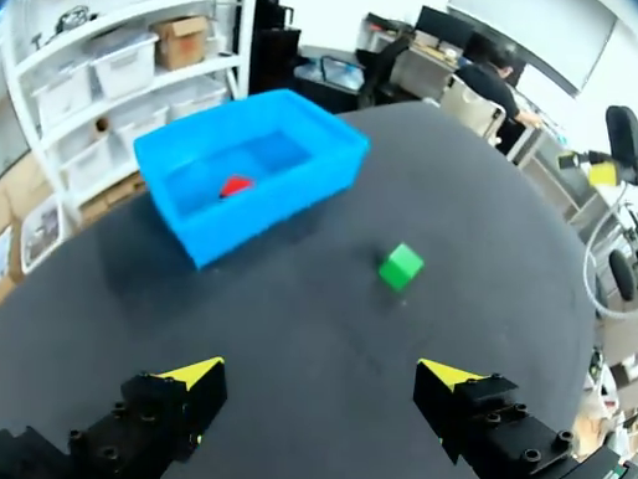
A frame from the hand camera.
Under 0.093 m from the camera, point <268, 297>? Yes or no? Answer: No.
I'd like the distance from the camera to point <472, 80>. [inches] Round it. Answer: 47 in.
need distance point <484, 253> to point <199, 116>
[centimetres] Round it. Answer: 42 cm.
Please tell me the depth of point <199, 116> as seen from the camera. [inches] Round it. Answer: 11 in.
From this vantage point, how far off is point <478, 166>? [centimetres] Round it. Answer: 48 cm.
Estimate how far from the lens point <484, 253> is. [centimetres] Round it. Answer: 32 cm.
